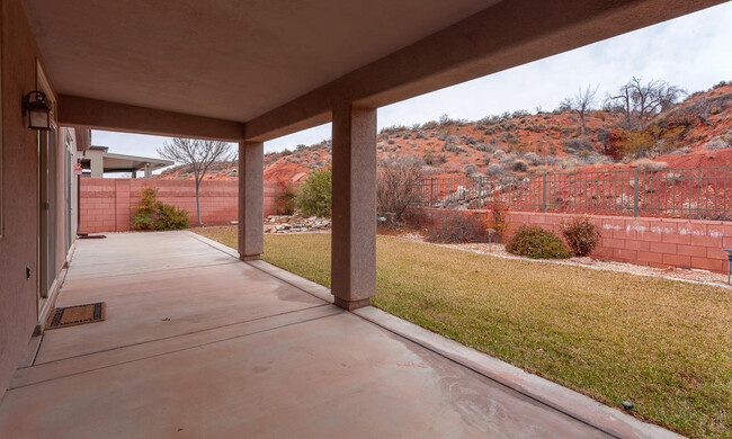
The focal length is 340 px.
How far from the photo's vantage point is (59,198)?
17.3 feet

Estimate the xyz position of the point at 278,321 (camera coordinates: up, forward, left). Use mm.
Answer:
(-1089, 3650, 933)

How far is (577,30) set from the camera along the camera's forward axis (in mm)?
2223

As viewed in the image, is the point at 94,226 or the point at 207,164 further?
the point at 207,164

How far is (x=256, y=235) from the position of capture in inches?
269

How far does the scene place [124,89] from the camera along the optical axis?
15.2 ft

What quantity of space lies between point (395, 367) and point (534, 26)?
266cm

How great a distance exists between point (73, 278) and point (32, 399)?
4.05 meters

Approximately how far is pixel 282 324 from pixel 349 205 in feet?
4.91

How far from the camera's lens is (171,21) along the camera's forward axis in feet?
9.34

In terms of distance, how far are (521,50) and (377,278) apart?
3.90 metres

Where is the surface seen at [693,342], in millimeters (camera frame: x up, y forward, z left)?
(-1116, 3092, -2962)

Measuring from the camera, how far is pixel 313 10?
2645 mm

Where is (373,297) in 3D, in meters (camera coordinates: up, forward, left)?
(-1.01, 4.43, -0.09)

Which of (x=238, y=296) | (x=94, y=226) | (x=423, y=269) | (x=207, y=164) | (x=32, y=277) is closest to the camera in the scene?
(x=32, y=277)

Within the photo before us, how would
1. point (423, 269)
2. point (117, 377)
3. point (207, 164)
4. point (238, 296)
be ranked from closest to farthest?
point (117, 377) → point (238, 296) → point (423, 269) → point (207, 164)

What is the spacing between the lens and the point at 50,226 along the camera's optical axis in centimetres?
471

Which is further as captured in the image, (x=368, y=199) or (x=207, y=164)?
(x=207, y=164)

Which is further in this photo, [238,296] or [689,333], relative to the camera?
[238,296]

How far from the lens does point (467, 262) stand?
6730 millimetres

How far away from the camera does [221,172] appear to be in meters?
31.9

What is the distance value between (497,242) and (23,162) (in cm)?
881

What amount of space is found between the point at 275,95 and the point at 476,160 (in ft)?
64.0
